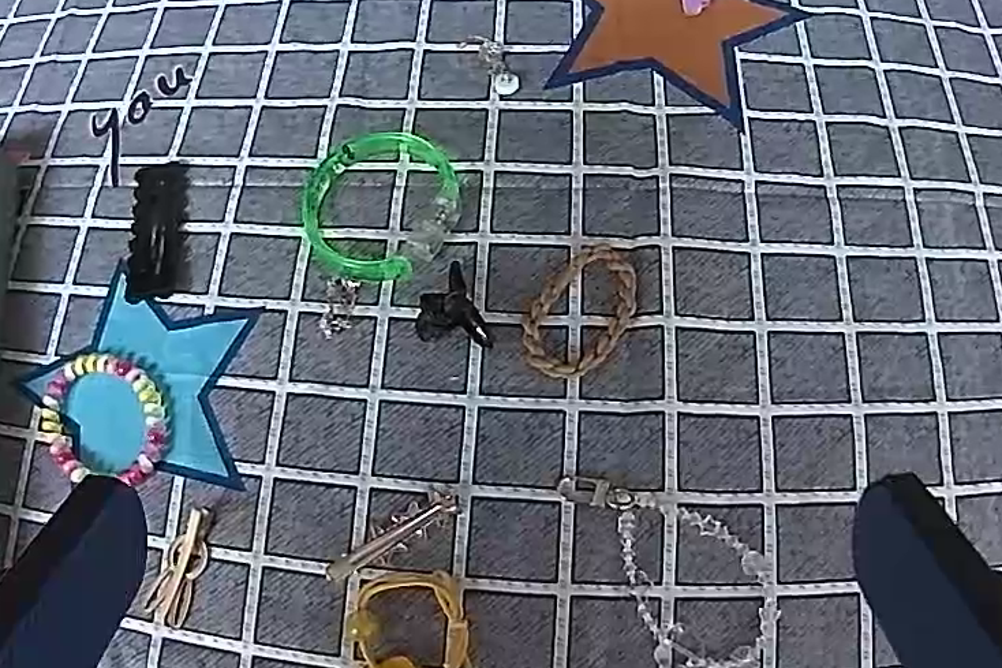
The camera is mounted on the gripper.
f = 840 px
[request] Across, is the jewelry at pixel (598, 351) bigger than 62mm? Return JSON.
[reply] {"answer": false}
[request] What's your best estimate of how long the jewelry at pixel (598, 351) is in mm? Roughly is fine. Return JSON.
[reply] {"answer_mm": 66}
[request] How far apart are the jewelry at pixel (598, 351) and the black hair clip at pixel (447, 308) in real space, point to point in mm? Roughly is fine. Return JSON.
[reply] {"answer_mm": 68}
